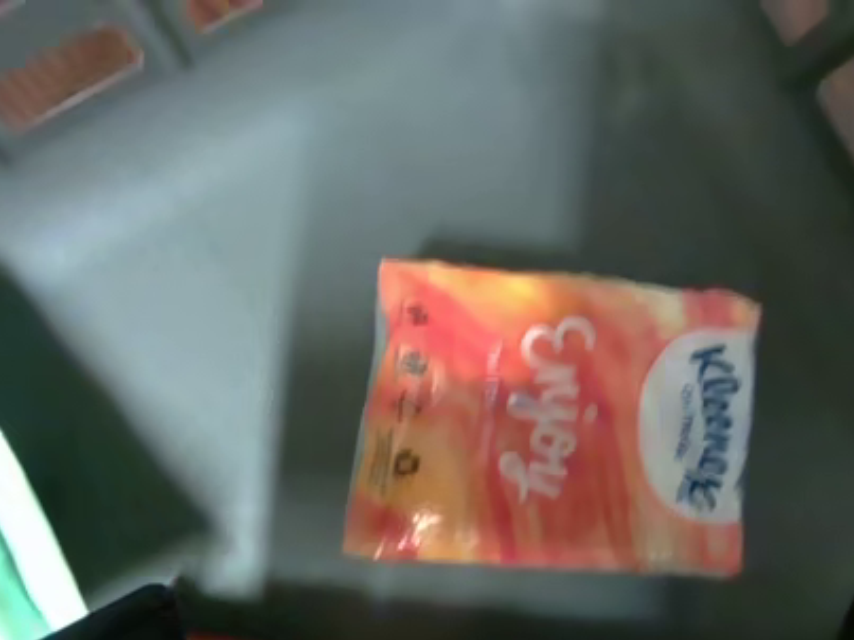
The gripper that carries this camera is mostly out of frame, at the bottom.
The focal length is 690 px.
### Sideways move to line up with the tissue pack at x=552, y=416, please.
Right by 0.9 cm.

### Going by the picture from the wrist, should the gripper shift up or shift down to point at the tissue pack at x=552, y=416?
Up.

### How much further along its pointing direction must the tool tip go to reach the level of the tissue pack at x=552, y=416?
3.6 cm.

